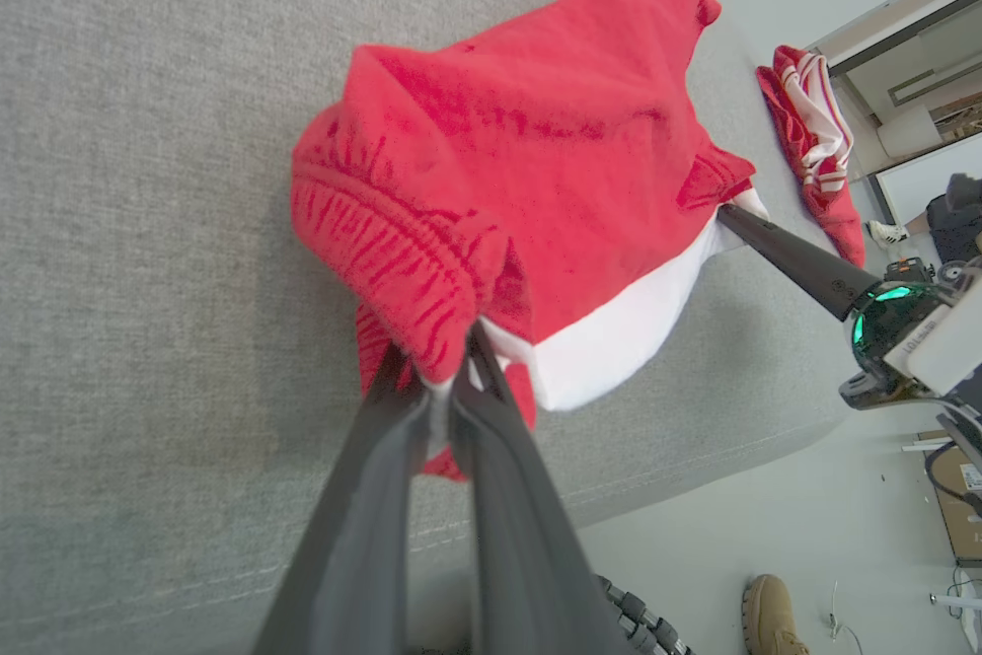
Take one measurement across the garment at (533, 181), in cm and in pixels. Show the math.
Real span ~ 13.3 cm
Opposite edges: (473, 38), (618, 382)
Span in pixels = sqrt((618 - 473)**2 + (382 - 38)**2) = 373 px
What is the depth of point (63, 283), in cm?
10.6
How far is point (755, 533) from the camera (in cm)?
96.1
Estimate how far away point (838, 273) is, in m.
0.23
